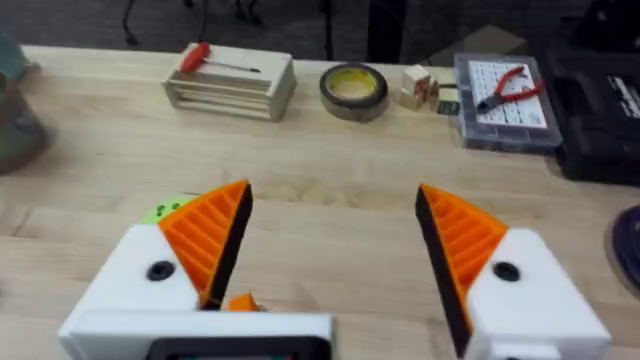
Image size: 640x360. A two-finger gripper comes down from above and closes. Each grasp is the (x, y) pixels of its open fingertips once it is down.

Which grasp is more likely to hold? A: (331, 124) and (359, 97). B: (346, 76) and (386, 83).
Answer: A

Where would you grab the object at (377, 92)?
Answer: [[309, 88], [349, 89]]

